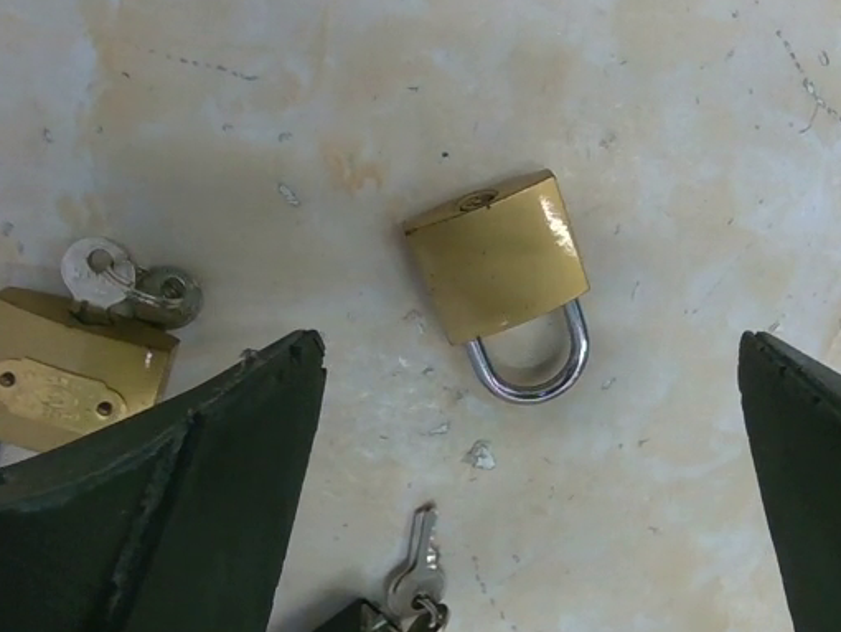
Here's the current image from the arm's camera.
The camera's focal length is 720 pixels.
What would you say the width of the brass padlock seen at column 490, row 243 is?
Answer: Somewhere near 3.6 centimeters.
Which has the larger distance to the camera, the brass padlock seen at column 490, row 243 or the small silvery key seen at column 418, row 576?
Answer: Looks like the small silvery key.
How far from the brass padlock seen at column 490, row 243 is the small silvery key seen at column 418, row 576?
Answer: That's roughly 10.1 centimeters.
